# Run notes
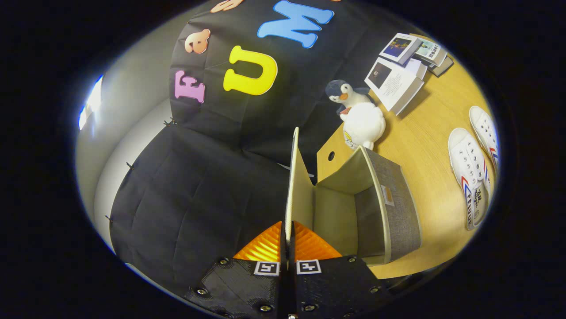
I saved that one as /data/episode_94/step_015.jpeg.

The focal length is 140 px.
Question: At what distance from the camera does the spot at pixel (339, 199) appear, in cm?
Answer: 38cm

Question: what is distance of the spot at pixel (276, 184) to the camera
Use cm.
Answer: 101cm

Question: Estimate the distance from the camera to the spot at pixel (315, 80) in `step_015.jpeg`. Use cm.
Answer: 60cm

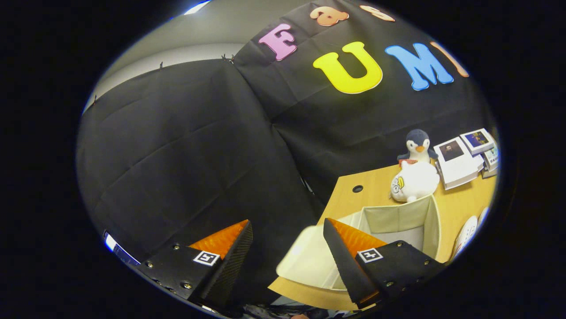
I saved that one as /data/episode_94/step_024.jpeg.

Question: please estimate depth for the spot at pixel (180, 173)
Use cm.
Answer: 51cm

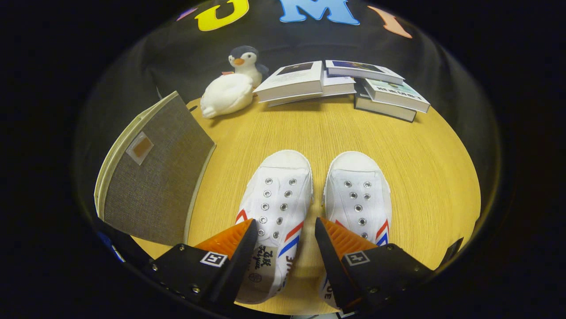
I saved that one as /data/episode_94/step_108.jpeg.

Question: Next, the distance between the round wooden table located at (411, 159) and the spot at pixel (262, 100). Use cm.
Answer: 35cm

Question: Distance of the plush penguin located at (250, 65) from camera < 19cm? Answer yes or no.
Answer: no

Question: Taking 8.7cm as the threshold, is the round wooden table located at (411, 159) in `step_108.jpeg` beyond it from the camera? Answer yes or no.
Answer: yes

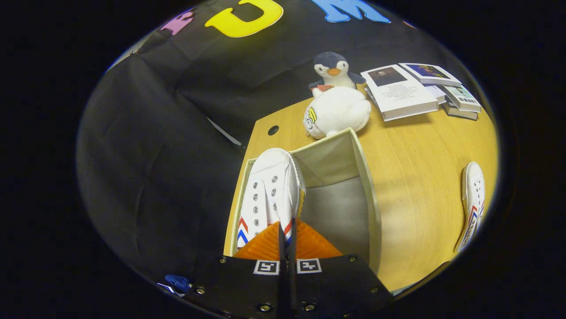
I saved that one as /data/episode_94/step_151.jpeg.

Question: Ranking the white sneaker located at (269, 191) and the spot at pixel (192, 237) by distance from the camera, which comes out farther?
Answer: the spot at pixel (192, 237)

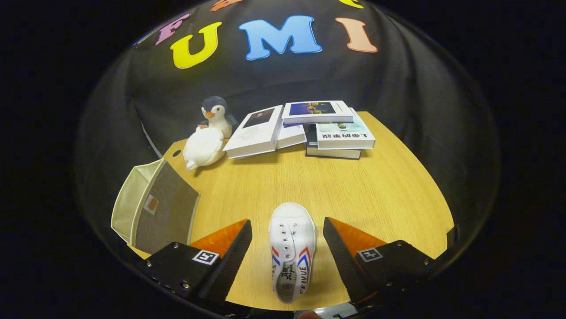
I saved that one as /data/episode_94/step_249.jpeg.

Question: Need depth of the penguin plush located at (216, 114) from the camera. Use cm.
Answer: 46cm

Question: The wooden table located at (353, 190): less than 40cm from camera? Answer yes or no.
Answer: yes

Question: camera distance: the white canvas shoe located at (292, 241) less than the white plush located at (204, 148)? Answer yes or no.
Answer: yes

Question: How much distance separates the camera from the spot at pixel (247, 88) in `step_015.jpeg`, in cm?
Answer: 69cm

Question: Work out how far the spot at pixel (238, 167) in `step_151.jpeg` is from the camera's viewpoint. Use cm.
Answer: 92cm

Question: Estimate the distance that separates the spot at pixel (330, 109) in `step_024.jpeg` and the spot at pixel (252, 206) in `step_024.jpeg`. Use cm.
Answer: 73cm

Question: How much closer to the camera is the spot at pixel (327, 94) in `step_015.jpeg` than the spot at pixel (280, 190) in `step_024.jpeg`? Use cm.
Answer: 40cm

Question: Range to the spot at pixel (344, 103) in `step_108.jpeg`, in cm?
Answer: 31cm

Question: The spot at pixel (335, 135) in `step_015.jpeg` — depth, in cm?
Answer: 76cm

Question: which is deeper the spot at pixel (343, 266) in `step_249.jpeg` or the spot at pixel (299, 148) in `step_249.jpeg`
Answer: the spot at pixel (299, 148) in `step_249.jpeg`

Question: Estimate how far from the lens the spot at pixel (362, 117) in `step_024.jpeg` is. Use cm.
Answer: 64cm

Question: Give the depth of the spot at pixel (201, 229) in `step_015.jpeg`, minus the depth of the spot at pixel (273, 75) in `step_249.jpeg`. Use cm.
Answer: 9cm

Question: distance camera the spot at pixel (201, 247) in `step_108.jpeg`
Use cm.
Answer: 8cm

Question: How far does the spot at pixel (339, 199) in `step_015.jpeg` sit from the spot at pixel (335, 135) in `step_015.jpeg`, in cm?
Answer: 50cm

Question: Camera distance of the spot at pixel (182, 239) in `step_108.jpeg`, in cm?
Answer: 17cm

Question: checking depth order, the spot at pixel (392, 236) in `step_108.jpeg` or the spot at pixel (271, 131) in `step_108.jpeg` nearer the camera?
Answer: the spot at pixel (392, 236) in `step_108.jpeg`

